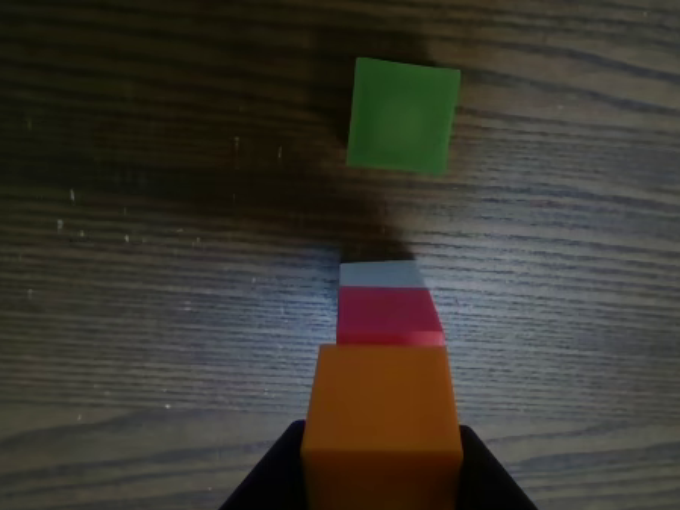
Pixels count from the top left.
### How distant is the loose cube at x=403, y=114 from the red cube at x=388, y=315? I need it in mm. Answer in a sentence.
The distance from the red cube at x=388, y=315 to the loose cube at x=403, y=114 is 50 mm.

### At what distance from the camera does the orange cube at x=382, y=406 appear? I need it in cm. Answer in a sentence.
Relative to the camera, the orange cube at x=382, y=406 sits at a depth of 8.7 cm.

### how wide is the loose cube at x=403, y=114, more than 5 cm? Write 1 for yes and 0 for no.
0

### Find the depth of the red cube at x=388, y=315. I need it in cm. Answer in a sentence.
The distance from the camera to the red cube at x=388, y=315 is 11.8 cm.

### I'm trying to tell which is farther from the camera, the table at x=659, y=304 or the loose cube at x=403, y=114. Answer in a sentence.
Between the table at x=659, y=304 and the loose cube at x=403, y=114, the greater distance from the camera belongs to the table.

